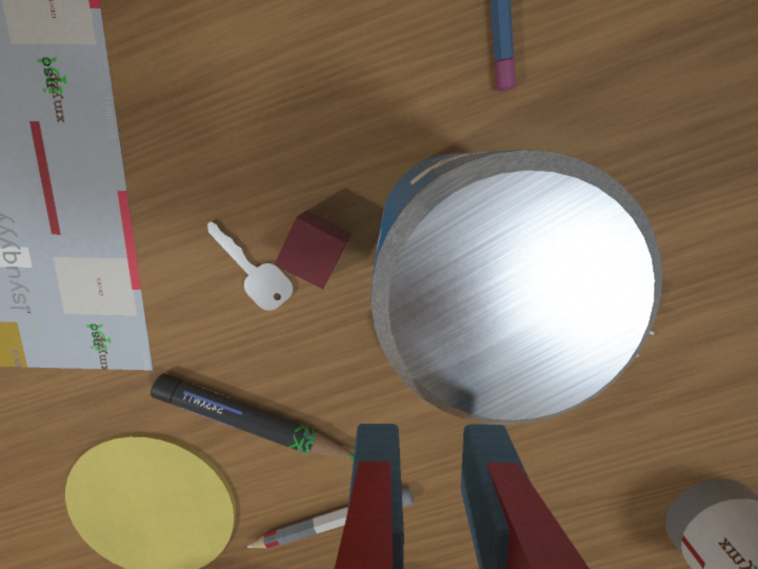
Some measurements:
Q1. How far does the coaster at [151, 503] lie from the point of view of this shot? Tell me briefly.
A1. Close to 261 millimetres.

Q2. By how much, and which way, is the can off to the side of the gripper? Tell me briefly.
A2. 18 millimetres right to line up with the can.

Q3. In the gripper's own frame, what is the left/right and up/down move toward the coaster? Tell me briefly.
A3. The move is 149 millimetres left and 130 millimetres down.

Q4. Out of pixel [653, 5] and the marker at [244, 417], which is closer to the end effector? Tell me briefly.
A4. closer: the marker at [244, 417]

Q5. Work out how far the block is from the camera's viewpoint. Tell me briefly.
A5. It's about 194 millimetres away.

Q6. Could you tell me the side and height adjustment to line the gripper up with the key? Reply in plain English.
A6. 74 millimetres left and 10 millimetres up to line up with the key.

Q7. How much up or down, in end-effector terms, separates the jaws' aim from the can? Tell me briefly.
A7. Just 38 millimetres up.

